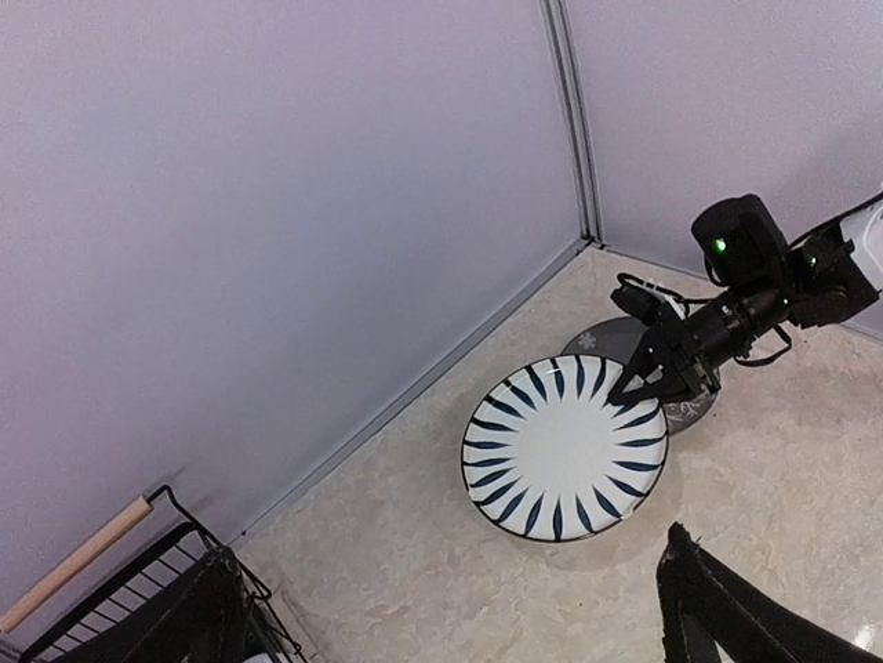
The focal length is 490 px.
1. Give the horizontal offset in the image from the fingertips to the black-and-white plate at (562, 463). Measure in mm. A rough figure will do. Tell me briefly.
115 mm to the right or so.
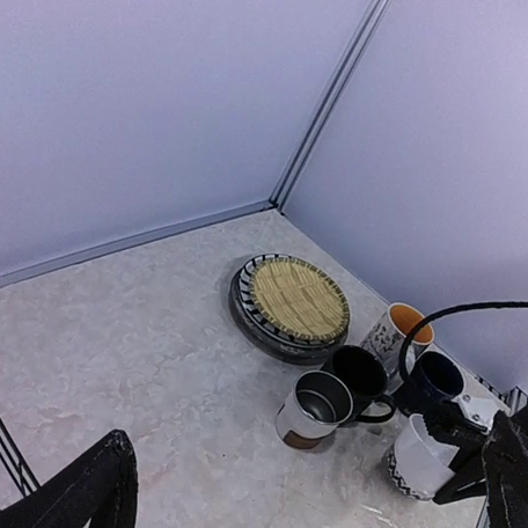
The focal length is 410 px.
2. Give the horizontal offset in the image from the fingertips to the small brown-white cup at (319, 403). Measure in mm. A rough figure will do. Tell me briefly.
21 mm to the right or so.
